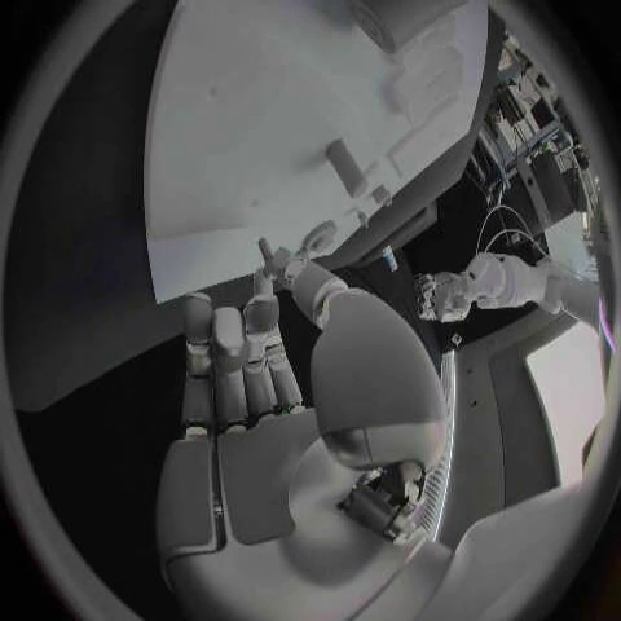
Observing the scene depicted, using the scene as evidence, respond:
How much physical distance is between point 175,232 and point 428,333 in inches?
120.05

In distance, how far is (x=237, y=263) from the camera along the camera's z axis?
203 mm

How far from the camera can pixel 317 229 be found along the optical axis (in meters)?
0.251

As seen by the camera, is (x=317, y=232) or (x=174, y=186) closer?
(x=174, y=186)

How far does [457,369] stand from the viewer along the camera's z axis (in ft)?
6.610

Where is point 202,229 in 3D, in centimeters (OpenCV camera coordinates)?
(-7.9, -5.0, 11.5)

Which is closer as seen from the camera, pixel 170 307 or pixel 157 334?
pixel 170 307

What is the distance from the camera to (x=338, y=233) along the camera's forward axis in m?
0.335

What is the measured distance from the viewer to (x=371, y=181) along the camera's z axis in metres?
0.205

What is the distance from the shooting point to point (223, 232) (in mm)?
137

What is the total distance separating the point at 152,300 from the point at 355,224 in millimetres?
366

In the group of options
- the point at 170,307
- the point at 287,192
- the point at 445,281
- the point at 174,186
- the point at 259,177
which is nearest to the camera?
the point at 174,186

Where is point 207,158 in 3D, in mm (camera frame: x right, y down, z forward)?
(-53, -66, 72)

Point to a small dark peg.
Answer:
(268,252)

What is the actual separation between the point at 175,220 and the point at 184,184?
0.080ft

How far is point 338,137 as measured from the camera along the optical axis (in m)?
0.112

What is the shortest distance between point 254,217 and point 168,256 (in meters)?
0.080

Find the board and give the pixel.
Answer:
(247, 144)

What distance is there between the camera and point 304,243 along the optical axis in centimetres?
26.8
